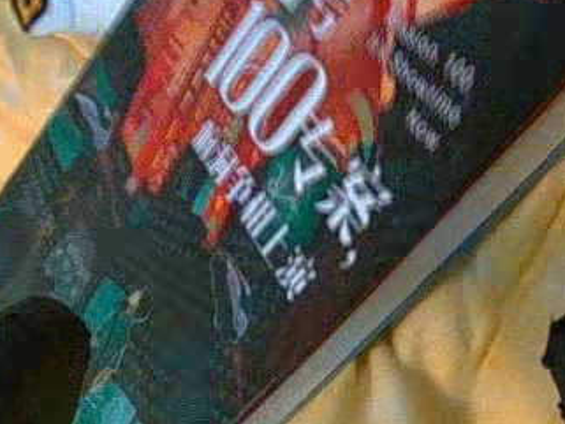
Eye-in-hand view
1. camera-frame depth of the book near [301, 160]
~15.8cm
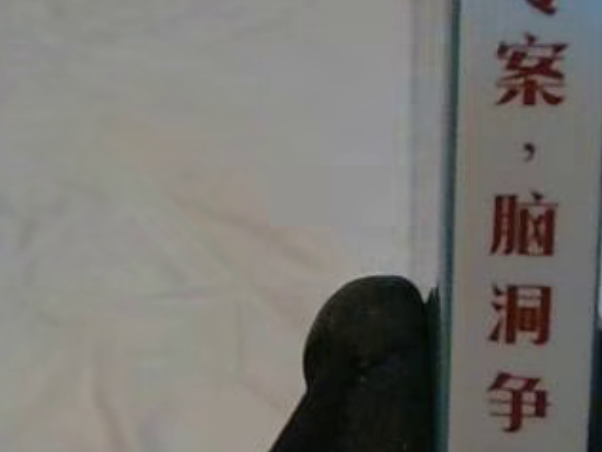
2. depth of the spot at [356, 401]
~6.9cm
